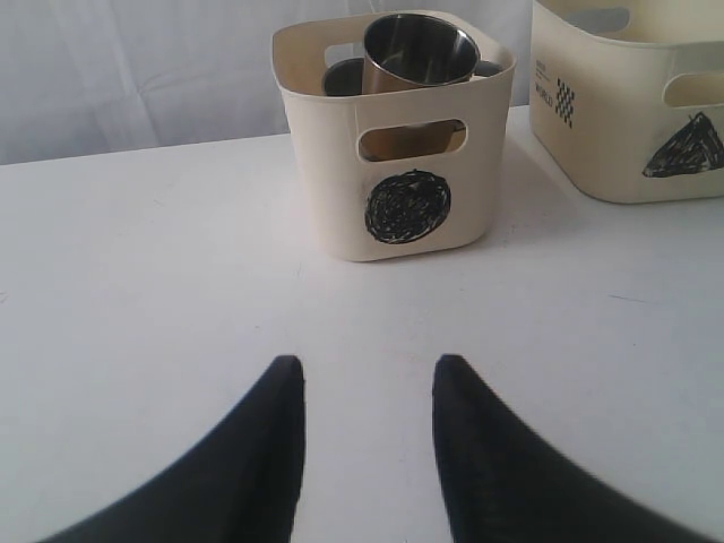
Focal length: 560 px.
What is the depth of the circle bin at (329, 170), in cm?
45.0
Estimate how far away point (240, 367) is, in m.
0.410
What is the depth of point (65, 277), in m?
0.521
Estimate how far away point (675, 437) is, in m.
0.326
